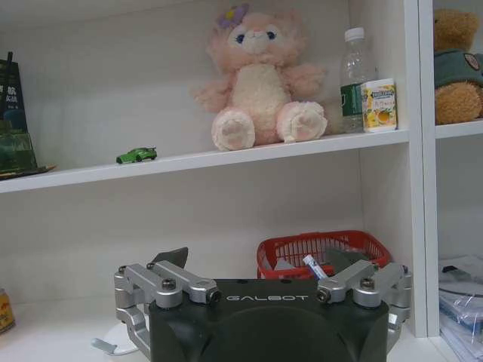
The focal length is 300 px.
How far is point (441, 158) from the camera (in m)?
0.669
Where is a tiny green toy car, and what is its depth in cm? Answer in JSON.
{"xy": [136, 155], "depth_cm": 52.8}
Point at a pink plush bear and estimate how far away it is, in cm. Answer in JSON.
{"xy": [261, 75], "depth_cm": 53.7}
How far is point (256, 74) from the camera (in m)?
0.538
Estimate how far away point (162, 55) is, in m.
0.665
